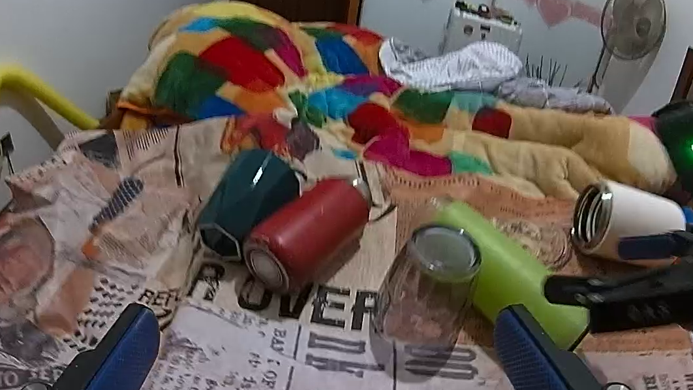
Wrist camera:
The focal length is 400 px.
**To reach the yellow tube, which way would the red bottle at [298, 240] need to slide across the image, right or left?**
Left

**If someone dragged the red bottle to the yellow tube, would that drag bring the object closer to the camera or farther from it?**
Farther

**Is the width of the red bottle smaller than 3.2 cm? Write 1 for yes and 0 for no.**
0

